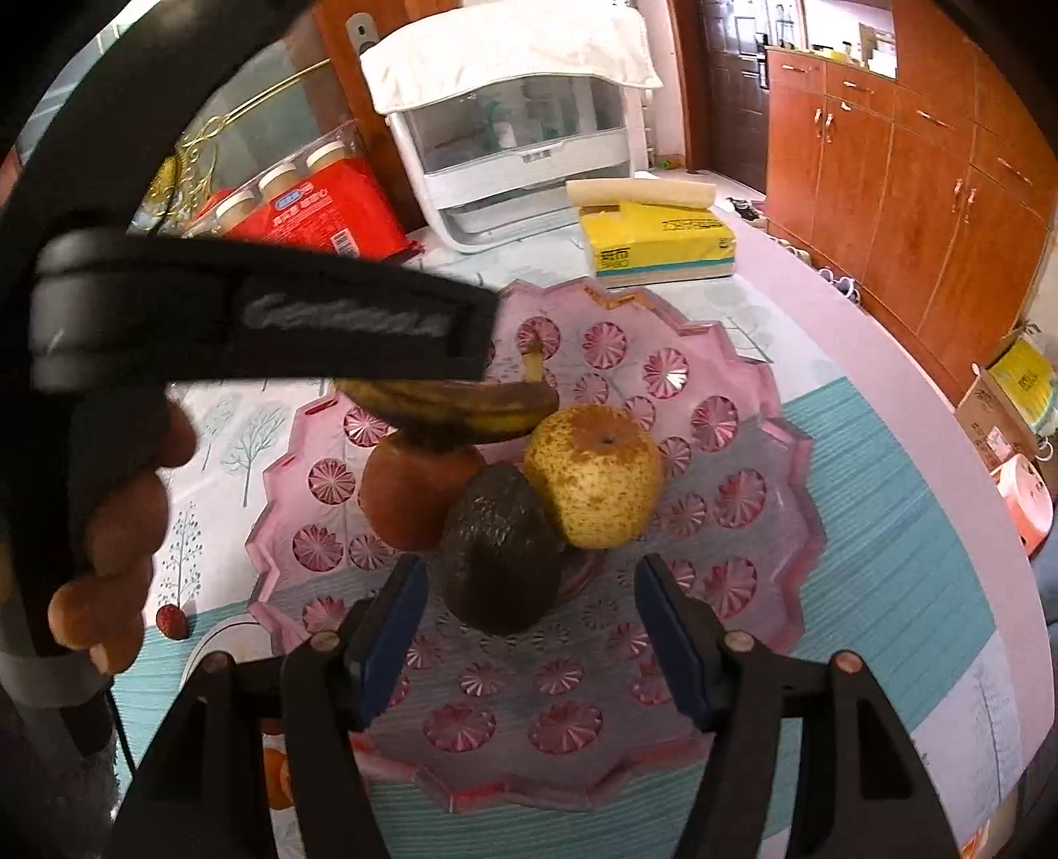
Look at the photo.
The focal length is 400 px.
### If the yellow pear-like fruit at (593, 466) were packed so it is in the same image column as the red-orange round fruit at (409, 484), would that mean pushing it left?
yes

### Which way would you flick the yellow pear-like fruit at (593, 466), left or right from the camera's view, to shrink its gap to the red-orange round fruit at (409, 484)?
left

